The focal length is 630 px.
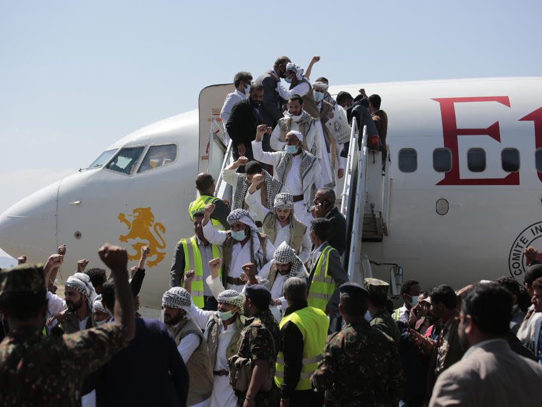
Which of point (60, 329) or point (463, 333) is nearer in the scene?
point (463, 333)

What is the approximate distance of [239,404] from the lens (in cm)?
502

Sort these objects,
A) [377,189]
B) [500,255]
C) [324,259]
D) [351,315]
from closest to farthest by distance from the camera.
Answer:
1. [351,315]
2. [324,259]
3. [377,189]
4. [500,255]

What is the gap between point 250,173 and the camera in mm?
7467

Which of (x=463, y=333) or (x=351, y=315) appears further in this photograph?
(x=351, y=315)

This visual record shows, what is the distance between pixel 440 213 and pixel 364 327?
24.2 feet

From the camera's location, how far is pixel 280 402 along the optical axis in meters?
5.04

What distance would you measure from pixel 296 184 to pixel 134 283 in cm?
321

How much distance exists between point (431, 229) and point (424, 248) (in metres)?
0.36

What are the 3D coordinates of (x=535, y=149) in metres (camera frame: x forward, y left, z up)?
(11.19, -4.66, 0.94)

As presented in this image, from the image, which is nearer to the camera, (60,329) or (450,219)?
(60,329)

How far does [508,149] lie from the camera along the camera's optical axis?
441 inches

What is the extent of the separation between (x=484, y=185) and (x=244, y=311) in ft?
23.5

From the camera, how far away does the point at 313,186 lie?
26.0 feet

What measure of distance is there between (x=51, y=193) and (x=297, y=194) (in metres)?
5.65

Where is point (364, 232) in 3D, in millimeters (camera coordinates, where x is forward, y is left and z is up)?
(9952, -1464, -453)

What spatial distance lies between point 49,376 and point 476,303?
1968mm

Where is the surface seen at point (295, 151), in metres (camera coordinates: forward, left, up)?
(7.83, -0.30, 0.65)

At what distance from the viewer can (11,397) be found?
265 centimetres

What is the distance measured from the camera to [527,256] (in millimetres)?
7208

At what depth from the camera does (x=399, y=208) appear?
11.2 m

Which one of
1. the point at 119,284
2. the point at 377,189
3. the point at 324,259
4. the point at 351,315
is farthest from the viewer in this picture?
the point at 377,189

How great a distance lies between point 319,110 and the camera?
31.3 ft
